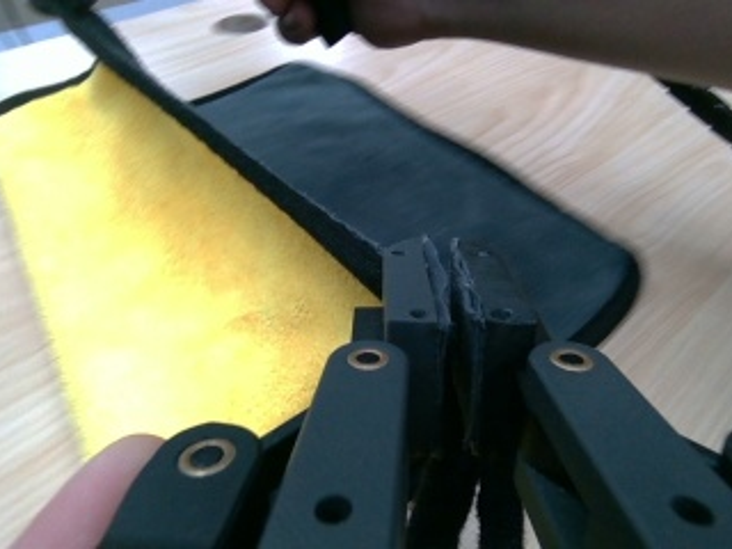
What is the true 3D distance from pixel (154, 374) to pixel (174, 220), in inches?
3.6 inches
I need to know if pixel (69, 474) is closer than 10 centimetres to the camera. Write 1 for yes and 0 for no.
0
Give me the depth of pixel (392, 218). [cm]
26.3 centimetres
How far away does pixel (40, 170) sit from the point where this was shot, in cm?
29.2 centimetres
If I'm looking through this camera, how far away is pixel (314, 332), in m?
0.208 metres
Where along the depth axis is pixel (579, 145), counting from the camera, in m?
0.309 metres
